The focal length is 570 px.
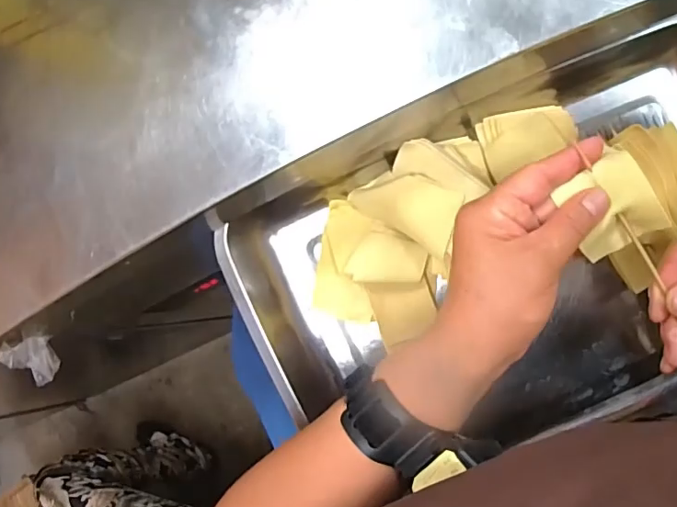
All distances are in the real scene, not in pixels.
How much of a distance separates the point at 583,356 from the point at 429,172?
182mm

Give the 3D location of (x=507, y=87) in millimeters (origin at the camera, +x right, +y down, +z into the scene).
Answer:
(116, -117, 374)

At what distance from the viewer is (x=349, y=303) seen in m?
0.423

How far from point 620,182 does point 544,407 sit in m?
0.210

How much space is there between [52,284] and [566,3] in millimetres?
414

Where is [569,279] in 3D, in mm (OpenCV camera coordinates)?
(169, 21, 392)

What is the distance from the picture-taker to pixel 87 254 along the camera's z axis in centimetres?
39.5

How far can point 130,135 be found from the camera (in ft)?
1.256

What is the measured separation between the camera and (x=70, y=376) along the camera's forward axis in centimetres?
129.2

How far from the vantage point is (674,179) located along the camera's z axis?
1.009ft

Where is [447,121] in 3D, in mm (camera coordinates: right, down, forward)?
(76, -94, 391)

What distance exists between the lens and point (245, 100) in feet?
1.140

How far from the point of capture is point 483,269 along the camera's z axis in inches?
10.83

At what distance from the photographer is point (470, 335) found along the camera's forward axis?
0.276 m

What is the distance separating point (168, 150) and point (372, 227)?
0.511 feet

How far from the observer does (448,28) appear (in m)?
0.299
